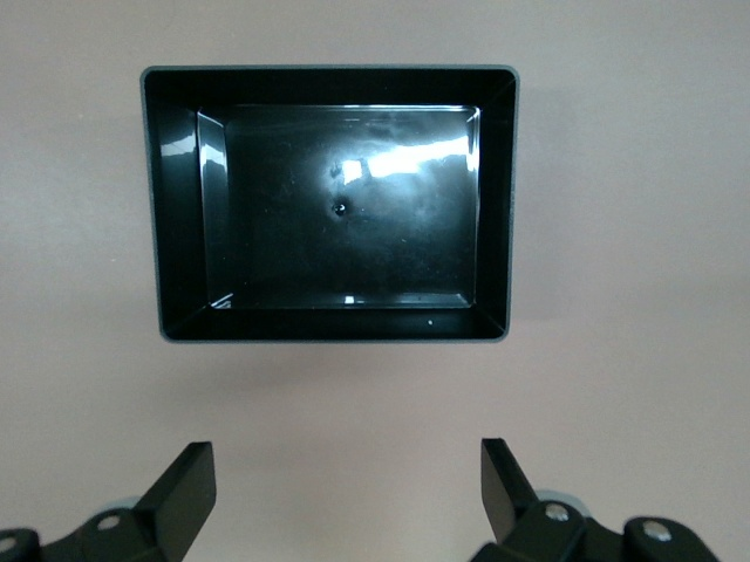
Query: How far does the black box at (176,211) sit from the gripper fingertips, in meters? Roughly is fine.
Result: Estimated at 0.36m.
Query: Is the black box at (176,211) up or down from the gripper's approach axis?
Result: You'd move up.
